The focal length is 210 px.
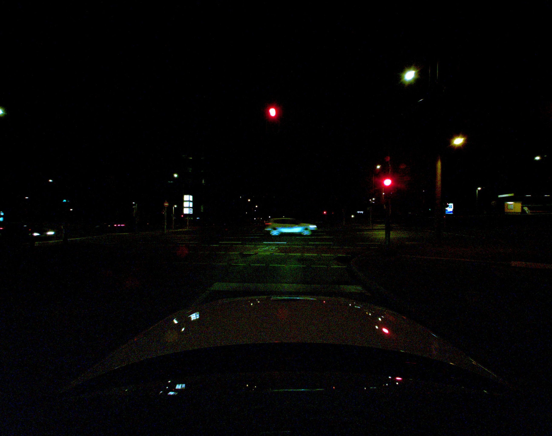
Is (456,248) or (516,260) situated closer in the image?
(516,260)

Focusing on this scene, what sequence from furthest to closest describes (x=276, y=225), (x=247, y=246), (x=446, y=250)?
(x=276, y=225), (x=247, y=246), (x=446, y=250)

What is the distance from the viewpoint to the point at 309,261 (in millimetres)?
7644

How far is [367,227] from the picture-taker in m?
26.4

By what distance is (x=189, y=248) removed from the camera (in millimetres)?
10819

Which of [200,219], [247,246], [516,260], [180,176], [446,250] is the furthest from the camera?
[180,176]

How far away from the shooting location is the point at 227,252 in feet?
31.3

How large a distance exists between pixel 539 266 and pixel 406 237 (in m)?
10.2

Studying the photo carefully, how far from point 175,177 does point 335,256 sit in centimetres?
6241

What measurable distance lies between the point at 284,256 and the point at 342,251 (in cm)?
314

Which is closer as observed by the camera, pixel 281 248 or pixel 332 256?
pixel 332 256

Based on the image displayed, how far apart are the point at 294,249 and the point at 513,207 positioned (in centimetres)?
4127

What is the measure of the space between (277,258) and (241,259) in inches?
54.2

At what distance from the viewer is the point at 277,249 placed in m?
10.3

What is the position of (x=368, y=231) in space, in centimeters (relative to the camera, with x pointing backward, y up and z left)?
(-2071, -144, -892)

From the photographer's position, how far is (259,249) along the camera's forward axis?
10.4 metres

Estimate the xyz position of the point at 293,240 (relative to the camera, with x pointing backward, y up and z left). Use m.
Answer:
(-14.70, -1.67, -0.97)

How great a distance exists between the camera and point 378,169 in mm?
48839

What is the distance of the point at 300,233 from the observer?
700 inches

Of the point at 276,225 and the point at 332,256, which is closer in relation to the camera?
the point at 332,256

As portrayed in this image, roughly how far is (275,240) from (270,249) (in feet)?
14.5

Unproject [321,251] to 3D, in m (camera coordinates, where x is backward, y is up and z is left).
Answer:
(-9.87, -1.64, -1.99)

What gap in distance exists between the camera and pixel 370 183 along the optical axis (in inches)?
1905
